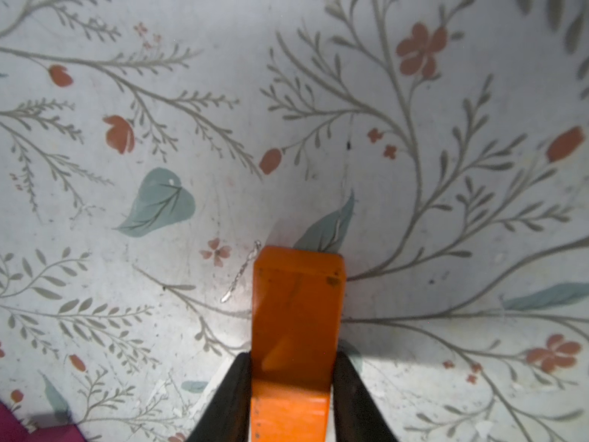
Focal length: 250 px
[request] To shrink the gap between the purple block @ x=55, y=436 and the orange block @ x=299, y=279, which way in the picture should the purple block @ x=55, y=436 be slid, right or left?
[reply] right
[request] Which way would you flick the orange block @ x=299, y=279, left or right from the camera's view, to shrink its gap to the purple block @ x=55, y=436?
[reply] left
